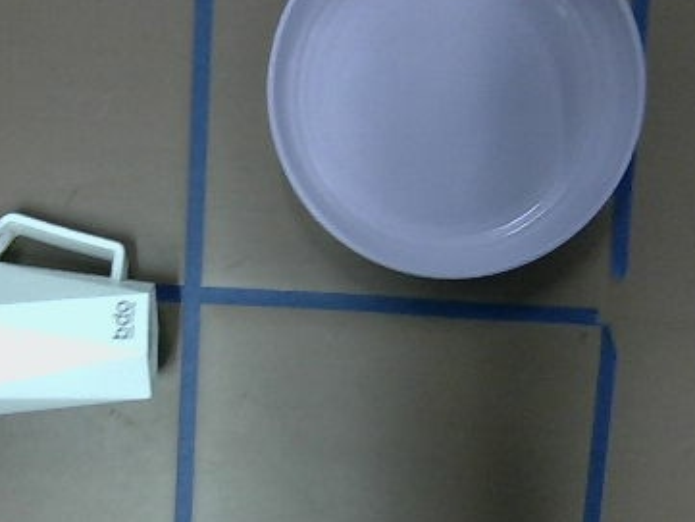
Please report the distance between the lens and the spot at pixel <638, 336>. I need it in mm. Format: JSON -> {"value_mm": 518}
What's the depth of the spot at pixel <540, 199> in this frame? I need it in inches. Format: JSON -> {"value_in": 19.8}
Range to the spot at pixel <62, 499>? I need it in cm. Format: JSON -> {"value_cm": 50.5}
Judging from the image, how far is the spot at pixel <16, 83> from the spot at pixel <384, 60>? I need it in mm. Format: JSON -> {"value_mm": 204}
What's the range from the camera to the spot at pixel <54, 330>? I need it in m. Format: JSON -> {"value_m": 0.434}
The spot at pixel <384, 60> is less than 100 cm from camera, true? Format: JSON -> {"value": true}
